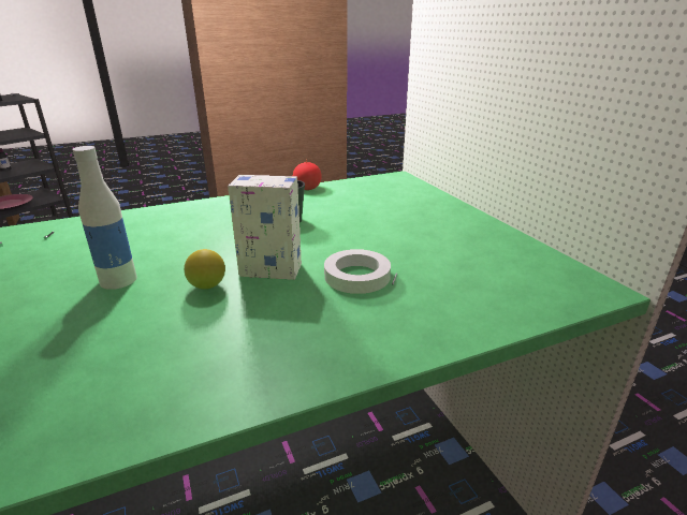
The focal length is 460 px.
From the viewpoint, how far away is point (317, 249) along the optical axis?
2.944 feet

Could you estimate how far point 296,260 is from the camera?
31.44 inches

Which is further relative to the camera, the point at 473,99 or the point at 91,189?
the point at 473,99

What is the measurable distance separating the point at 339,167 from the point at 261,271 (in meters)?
1.483

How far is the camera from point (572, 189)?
0.835 metres

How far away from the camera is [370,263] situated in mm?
824

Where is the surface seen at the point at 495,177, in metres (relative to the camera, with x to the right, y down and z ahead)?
(0.334, -0.177, 1.013)

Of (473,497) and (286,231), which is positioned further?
(473,497)

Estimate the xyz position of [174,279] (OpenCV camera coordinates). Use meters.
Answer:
(-0.297, 0.038, 0.793)

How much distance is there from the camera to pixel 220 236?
950mm

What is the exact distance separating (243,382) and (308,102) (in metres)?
1.659

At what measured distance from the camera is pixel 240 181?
2.429 feet

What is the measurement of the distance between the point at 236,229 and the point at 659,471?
4.270 feet

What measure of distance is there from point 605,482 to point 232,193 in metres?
1.217

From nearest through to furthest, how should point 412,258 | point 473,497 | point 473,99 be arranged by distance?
point 412,258 → point 473,99 → point 473,497

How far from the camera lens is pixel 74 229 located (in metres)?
0.984

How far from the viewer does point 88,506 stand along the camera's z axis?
1144 mm
